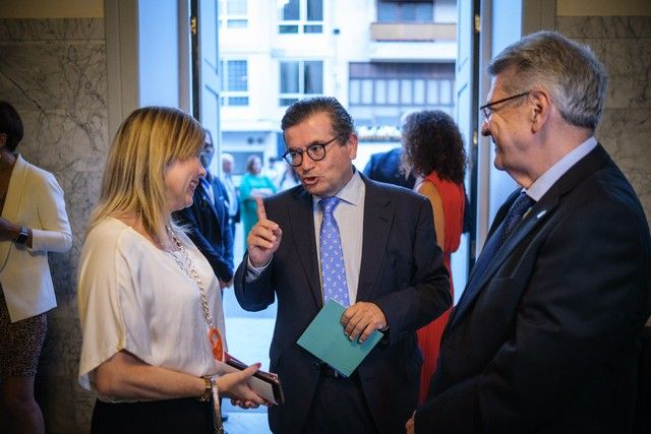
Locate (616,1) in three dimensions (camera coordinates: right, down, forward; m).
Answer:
(1.54, -1.14, 2.77)

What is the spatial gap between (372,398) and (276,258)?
0.56 m

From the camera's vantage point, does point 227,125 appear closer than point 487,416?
No

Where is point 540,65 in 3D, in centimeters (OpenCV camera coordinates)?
(50, -35, 121)

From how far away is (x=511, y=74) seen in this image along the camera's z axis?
126cm

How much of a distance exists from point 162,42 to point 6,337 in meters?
1.89

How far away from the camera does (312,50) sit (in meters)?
17.3

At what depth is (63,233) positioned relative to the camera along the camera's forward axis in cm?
256

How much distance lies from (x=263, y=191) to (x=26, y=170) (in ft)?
18.2

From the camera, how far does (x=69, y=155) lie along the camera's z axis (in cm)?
301

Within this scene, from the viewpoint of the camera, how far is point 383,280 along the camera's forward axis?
5.65ft

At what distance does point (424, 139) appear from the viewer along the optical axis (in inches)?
123

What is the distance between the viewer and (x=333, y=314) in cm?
156

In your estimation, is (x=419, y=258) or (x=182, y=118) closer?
(x=182, y=118)

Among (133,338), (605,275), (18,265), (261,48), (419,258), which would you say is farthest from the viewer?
(261,48)

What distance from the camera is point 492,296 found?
1.19m

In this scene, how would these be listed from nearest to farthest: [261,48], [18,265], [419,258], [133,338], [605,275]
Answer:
1. [605,275]
2. [133,338]
3. [419,258]
4. [18,265]
5. [261,48]

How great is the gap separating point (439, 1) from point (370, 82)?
364cm

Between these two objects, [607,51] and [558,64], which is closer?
[558,64]

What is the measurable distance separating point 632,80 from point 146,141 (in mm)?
2567

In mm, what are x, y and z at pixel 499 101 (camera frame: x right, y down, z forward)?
(428, -284, 1281)

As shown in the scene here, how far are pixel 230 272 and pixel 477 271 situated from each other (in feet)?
7.12

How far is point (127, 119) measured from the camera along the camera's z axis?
1440 millimetres
